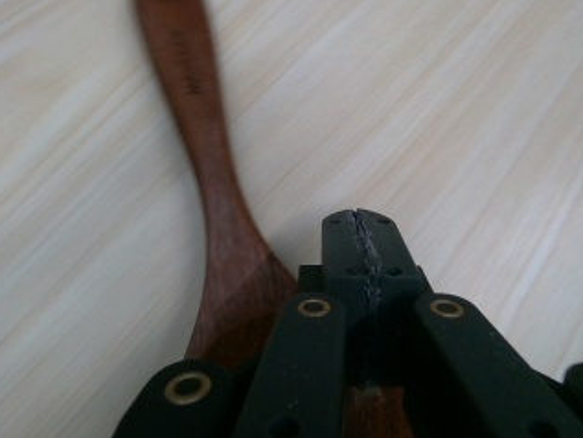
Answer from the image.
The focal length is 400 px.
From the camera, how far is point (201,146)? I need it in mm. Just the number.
110
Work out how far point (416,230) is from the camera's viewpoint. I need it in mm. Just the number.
128
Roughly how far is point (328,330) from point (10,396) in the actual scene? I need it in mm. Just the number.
94
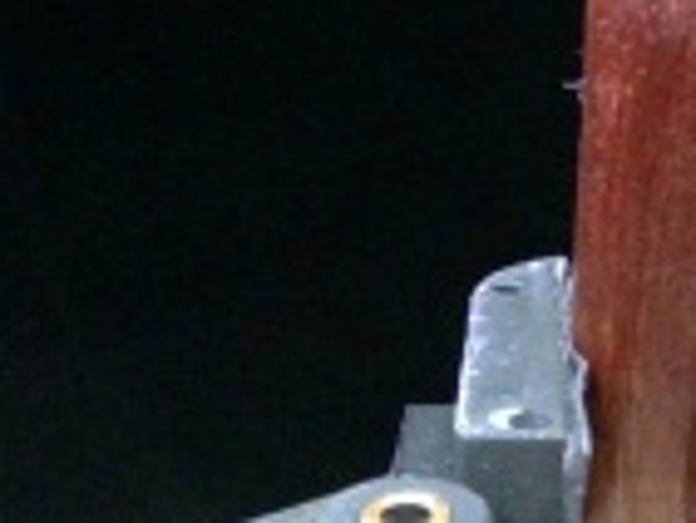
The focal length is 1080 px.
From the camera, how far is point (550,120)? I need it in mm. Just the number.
1203
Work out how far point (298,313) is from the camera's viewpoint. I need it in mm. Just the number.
1218
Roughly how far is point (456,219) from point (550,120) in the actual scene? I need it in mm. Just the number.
155
